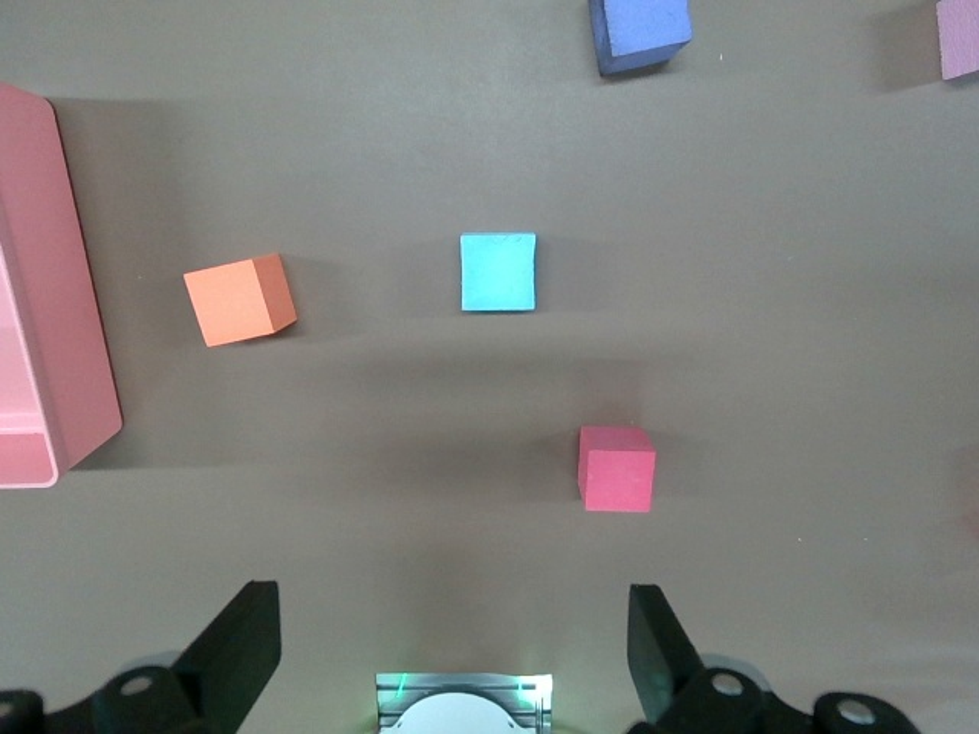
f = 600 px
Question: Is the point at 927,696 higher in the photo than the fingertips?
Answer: no

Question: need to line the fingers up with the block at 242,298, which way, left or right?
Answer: left

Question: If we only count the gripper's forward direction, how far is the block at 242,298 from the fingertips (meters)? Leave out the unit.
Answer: 0.321

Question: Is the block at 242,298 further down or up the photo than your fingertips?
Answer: up

